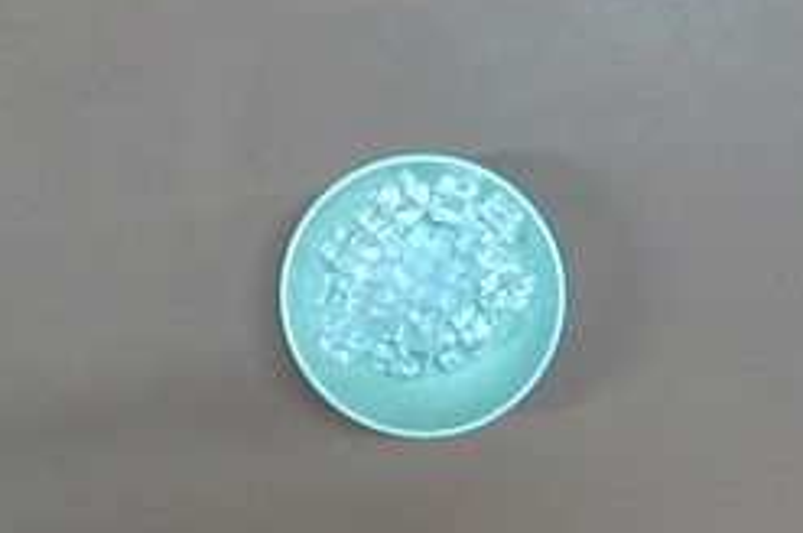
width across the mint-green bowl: 13.5 cm
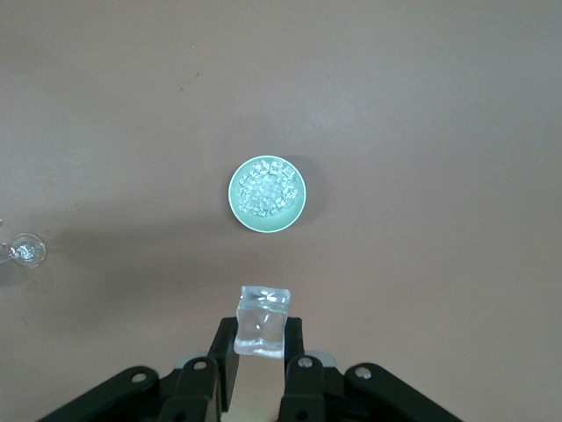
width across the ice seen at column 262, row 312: 2.2 cm
